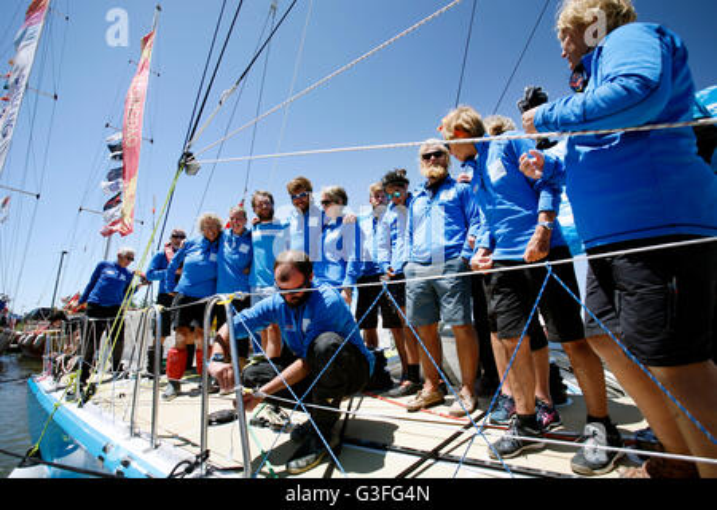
- At what distance from the camera does the spot at column 649, row 300 appear, in meters? Reply in plain English.
- Relative to the camera, the spot at column 649, row 300 sits at a depth of 1.00 metres.
- Measure the straight-line distance from the boat shoe at column 309, row 453 to the man with grey beard at column 446, row 260. (Unit: meters) Reply in plain English.
- The boat shoe at column 309, row 453 and the man with grey beard at column 446, row 260 are 1.22 metres apart.
- If I drew a straight line from the man with sunglasses at column 521, row 290 to the sneaker at column 662, row 469, how long would it be, in meters? Reply in plain English.
- Straight-line distance, the man with sunglasses at column 521, row 290 to the sneaker at column 662, row 469: 0.73 metres.
- Less than 0.9 metres between the lens and the man with sunglasses at column 521, row 290? Yes or no?
- No.
